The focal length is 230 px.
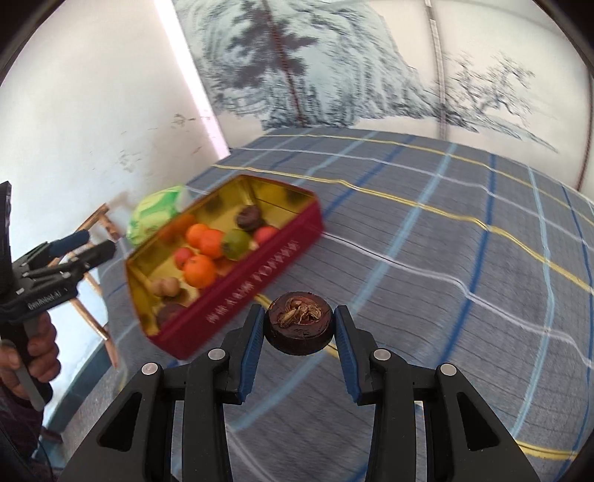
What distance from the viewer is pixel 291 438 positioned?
128 mm

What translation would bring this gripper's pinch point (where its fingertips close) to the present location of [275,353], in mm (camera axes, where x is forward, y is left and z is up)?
(56, 21, -53)

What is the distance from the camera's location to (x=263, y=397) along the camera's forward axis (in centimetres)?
15.7

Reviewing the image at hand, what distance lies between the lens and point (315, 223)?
262mm

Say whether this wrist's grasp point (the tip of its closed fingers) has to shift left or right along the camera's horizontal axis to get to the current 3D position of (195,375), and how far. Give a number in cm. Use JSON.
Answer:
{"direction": "left", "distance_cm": 3.6}

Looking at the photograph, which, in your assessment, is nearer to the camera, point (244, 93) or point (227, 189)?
point (227, 189)

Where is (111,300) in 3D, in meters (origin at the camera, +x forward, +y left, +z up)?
(0.280, 0.311, -0.083)

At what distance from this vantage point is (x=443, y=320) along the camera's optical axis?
0.16 m

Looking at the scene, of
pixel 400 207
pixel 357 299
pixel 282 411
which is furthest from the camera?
pixel 400 207

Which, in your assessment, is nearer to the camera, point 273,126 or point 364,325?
point 364,325

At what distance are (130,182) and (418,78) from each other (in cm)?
118.0

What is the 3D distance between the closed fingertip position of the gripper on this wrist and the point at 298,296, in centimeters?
1.4

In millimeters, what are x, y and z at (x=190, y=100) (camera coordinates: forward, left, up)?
(873, 543, 763)

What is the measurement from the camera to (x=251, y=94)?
29.60 inches

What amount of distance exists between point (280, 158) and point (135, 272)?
388 mm

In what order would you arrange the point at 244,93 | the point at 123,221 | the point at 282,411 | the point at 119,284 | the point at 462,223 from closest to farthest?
the point at 282,411
the point at 462,223
the point at 119,284
the point at 244,93
the point at 123,221

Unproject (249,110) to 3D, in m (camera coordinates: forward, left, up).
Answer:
(0.821, 0.206, 0.598)

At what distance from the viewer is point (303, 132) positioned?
0.63 meters

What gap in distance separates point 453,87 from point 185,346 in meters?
0.78

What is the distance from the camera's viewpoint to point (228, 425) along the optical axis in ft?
0.46

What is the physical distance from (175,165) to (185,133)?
17.5 centimetres

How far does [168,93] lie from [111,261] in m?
0.91

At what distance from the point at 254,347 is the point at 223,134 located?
1.17m

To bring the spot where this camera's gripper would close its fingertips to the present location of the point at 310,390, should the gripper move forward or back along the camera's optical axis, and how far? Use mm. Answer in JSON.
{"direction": "forward", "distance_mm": 26}

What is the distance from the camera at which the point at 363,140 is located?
0.49 metres

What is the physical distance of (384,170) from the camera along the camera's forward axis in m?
0.36
